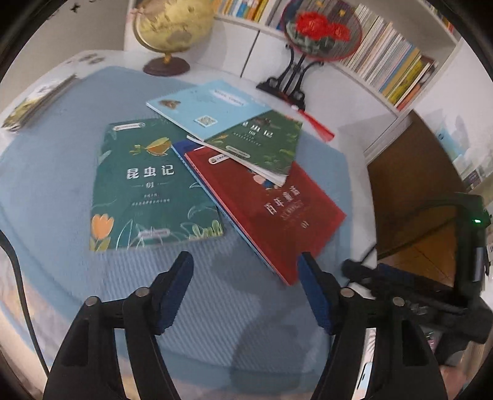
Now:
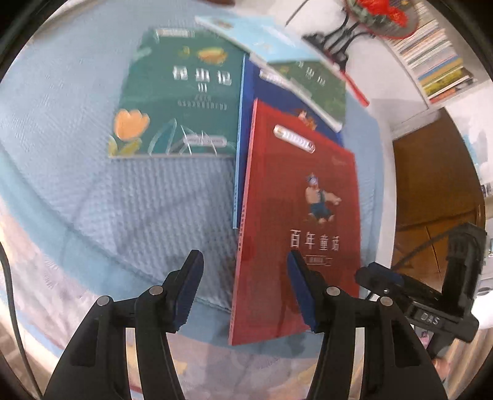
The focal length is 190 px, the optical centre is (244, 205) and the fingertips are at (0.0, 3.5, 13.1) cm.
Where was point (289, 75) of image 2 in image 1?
[225, 144]
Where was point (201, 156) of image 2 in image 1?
[151, 247]
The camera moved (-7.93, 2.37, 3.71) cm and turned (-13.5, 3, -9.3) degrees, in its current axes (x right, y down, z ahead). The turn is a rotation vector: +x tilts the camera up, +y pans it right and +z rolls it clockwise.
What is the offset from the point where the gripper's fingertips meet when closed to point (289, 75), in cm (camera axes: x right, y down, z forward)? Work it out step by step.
Same point in image 1: (225, 144)
Lens distortion: too large to triangulate
Estimated depth ≈ 21.1 cm
Right of the camera ≈ 6.2 cm
Down from the camera ≈ -18.0 cm
From the fingertips = (right, down, depth) − fingertips = (6.2, -18.0, 21.1) − (0.0, 3.5, 13.1) = (6.2, -21.5, 8.0) cm
Between the fingers? no
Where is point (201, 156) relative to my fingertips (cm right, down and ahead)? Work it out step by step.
Same point in image 1: (151, 247)
Lens distortion: too large to triangulate
Estimated depth ≈ 15.0 cm
Right of the camera ≈ -3.5 cm
Down from the camera ≈ -4.1 cm
From the fingertips = (right, down, depth) − fingertips = (-3.5, -4.1, 15.0) − (0.0, 3.5, 13.1) = (-3.5, -7.6, 1.9) cm
Between the fingers? no
